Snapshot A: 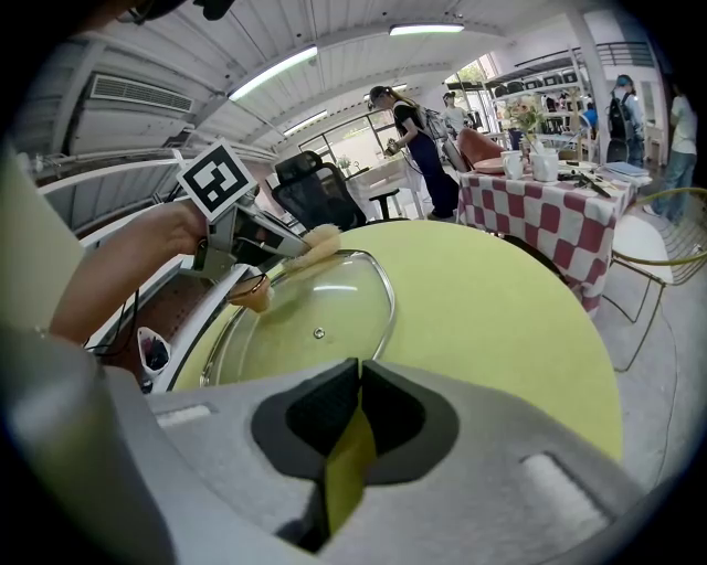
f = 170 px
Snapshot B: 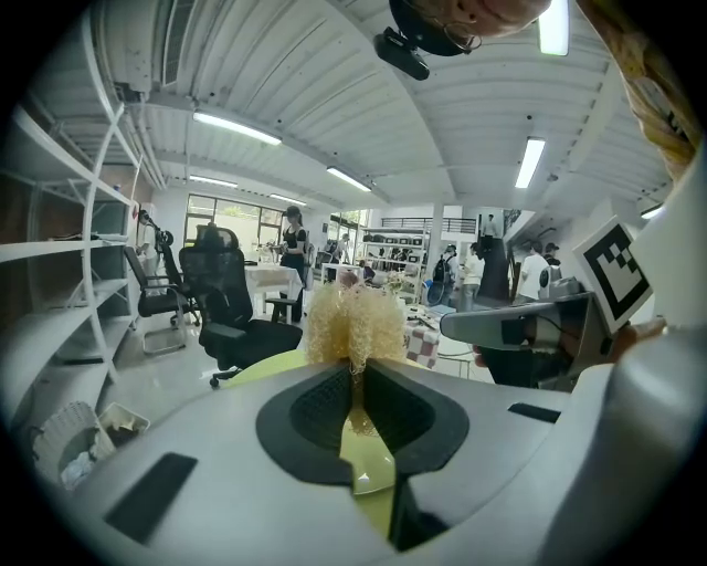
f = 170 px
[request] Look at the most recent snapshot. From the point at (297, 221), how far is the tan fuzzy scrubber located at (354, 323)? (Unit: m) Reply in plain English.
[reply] They're about 2.235 meters apart.
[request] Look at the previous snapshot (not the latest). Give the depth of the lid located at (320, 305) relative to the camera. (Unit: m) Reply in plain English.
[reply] The depth is 0.209 meters.
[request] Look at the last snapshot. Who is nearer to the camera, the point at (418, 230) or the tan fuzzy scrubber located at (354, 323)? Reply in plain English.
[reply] Should be the tan fuzzy scrubber located at (354, 323).
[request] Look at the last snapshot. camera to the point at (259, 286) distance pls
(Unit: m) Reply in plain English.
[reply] It's about 1.637 meters away.
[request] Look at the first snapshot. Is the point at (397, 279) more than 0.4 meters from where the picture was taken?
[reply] no
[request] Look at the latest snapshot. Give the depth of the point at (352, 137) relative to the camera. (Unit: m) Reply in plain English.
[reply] Somewhere near 2.186 meters.
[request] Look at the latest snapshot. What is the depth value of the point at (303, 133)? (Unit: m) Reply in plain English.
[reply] 2.102 meters or so.
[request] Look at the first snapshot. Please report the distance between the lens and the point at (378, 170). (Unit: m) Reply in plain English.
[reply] Estimated at 1.478 meters.
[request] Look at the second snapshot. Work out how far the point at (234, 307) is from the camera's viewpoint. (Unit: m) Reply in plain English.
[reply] Close to 1.030 meters.
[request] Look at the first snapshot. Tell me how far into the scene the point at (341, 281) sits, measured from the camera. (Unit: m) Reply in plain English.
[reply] Approximately 0.229 meters.
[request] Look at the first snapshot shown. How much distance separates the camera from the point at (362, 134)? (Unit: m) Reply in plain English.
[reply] That's 4.034 meters.
